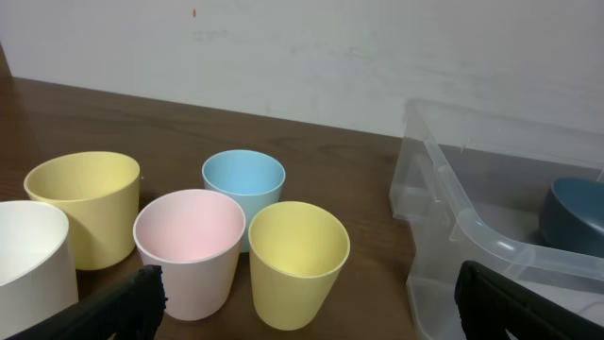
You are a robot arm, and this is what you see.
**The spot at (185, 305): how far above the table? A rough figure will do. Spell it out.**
three centimetres

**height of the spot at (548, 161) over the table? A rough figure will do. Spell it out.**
nine centimetres

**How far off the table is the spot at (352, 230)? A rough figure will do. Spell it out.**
zero centimetres

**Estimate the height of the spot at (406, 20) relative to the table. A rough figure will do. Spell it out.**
twenty-one centimetres

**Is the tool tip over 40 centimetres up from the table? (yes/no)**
no

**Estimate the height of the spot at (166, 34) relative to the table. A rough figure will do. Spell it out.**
twelve centimetres

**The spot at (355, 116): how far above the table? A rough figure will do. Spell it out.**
three centimetres

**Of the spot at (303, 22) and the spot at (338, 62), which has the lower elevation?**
the spot at (338, 62)

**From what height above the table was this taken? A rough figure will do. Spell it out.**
twenty-five centimetres

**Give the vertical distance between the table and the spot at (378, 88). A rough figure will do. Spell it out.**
nine centimetres

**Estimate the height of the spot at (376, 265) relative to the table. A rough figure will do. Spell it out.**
zero centimetres

